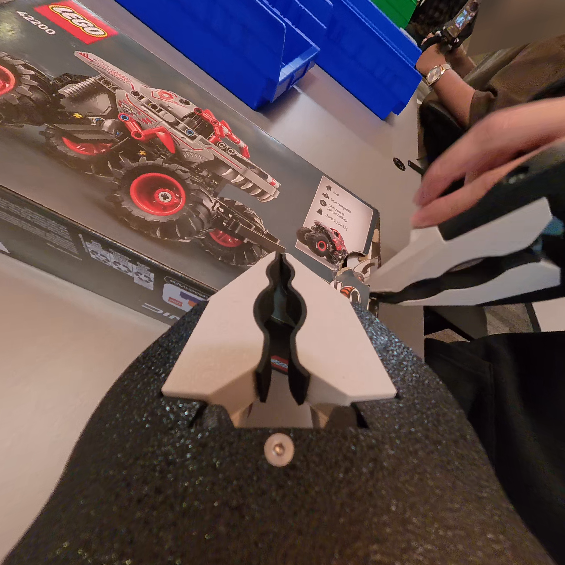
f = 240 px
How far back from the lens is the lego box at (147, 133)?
Somewhere near 142 mm.
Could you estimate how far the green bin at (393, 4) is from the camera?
1064 mm.
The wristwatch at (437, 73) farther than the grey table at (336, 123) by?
About 365 mm.
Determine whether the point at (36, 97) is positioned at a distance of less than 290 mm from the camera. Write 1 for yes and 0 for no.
1
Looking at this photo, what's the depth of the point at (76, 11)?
Its depth is about 151 mm.
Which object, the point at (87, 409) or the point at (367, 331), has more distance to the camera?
The more distant is the point at (87, 409).
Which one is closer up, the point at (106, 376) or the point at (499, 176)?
The closer one is the point at (499, 176).
